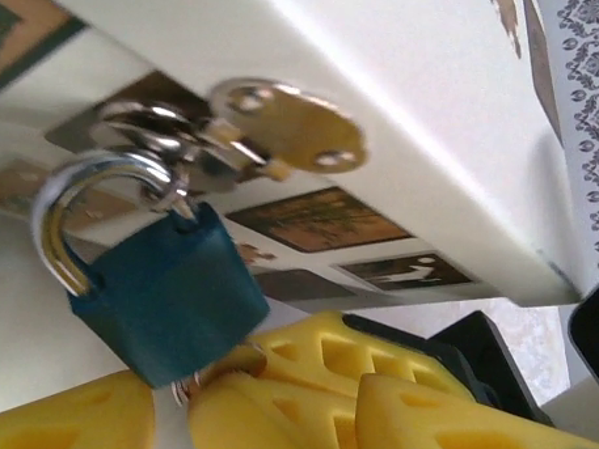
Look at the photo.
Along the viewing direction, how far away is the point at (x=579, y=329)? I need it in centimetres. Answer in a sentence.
The estimated depth of the point at (x=579, y=329) from the camera is 13.6 cm.
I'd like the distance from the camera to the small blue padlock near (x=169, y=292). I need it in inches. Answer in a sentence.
Along the camera's viewing axis, the small blue padlock near (x=169, y=292) is 2.8 in out.
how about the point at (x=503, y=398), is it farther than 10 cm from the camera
Yep
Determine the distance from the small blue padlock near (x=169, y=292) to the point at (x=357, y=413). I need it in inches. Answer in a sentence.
In the real scene, the small blue padlock near (x=169, y=292) and the point at (x=357, y=413) are separated by 1.7 in, point to point.
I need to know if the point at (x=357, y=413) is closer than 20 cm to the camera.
Yep
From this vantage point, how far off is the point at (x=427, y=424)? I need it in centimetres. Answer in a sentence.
Along the camera's viewing axis, the point at (x=427, y=424) is 7.4 cm out.
